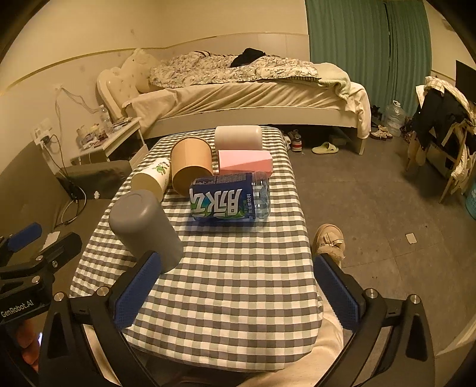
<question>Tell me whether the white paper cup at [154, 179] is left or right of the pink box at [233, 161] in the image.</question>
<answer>left</answer>
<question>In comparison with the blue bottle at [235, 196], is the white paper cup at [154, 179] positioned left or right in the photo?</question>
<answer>left</answer>
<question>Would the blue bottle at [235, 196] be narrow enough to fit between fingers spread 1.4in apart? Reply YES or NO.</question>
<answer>NO.</answer>
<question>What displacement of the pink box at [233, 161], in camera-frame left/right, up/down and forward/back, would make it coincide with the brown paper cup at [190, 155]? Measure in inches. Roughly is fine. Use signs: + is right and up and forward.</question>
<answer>[-3, +0, +0]</answer>
